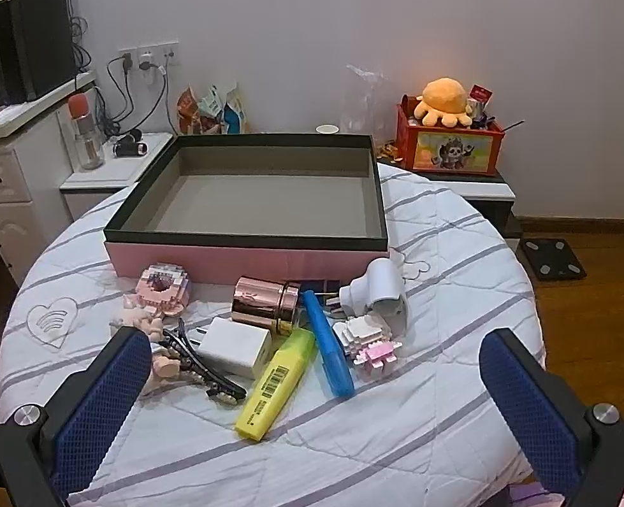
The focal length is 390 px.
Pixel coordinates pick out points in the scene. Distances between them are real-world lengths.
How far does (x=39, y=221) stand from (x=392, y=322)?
1166 mm

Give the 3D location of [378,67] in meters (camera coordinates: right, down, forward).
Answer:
(0.227, -0.623, 1.204)

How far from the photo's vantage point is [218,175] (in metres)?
0.548

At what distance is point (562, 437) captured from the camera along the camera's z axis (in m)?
0.064

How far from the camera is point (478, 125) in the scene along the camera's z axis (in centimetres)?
115.4

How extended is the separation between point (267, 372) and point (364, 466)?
0.339 feet

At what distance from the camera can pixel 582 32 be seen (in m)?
1.029

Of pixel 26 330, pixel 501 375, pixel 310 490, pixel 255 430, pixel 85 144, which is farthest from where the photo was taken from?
pixel 85 144

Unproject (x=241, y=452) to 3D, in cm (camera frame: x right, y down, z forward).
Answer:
(-4.9, 14.1, 24.9)

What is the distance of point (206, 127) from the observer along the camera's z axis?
1.250 m

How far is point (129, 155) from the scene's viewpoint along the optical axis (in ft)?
4.057

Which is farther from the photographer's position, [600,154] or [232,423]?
[600,154]

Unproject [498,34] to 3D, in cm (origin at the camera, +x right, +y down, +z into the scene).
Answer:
(64.9, -74.1, 109.0)

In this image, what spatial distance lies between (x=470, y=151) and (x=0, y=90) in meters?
1.575

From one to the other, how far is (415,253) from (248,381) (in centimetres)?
22.2

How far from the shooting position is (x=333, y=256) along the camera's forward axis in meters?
0.359

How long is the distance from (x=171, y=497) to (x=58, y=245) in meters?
0.353

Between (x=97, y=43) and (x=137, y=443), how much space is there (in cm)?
146.8

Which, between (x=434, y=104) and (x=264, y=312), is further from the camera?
(x=434, y=104)

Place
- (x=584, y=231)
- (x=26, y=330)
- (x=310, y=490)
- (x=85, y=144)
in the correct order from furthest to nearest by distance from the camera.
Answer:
(x=584, y=231) > (x=85, y=144) > (x=26, y=330) > (x=310, y=490)

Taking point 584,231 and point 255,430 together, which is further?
point 584,231

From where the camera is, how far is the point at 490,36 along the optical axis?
1.099 metres

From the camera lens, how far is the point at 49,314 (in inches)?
13.26
